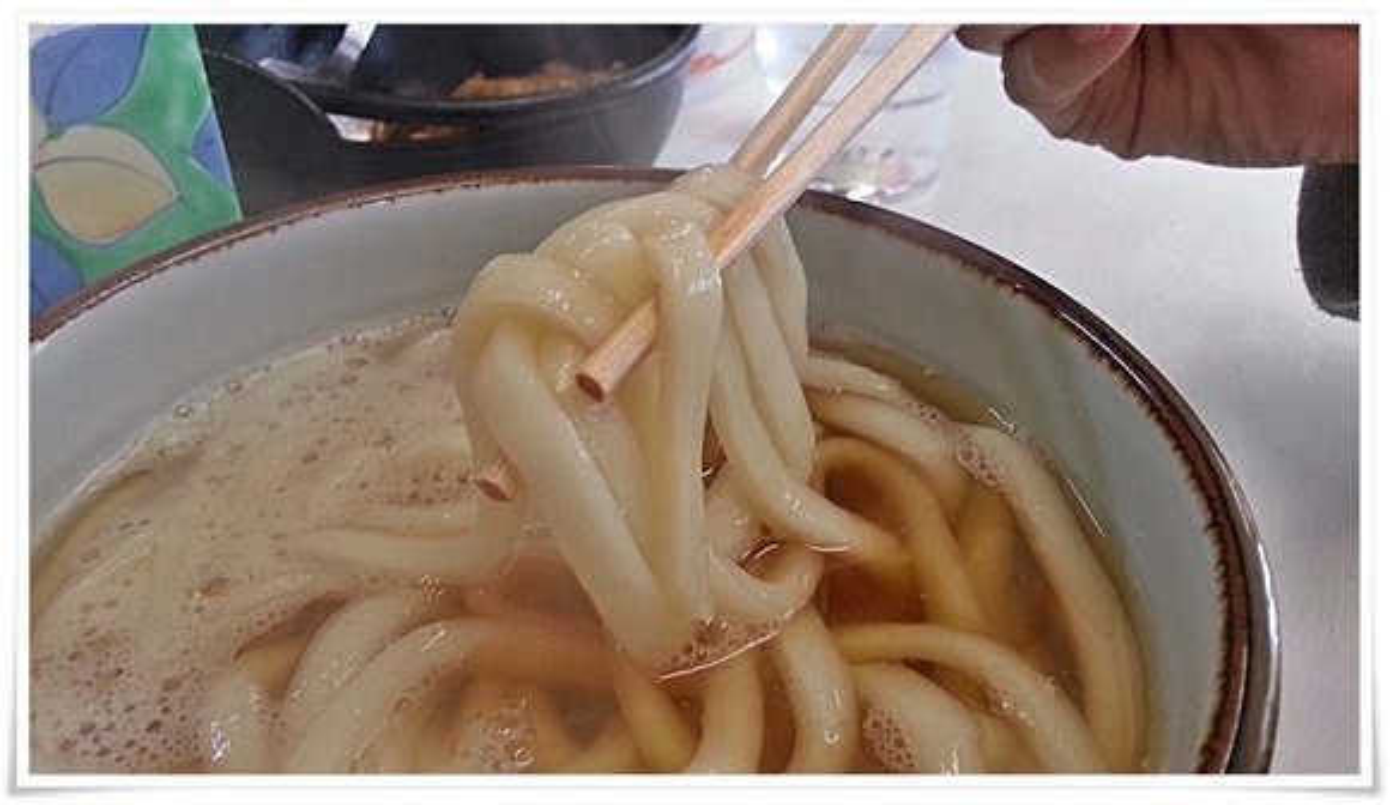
how far is the pair of chopsticks at (765, 192) from the transparent plastic cup at (890, 130) in real life
Round it. 17 cm
What is the longest measurement of the white bowl at (847, 283)? Round it. 21 cm
Which is at a greater distance from the camera, the pair of chopsticks or the white bowl at (847, 283)? The white bowl
What's the distance from my viewpoint to the transparent plastic cup? Round it. 49 cm
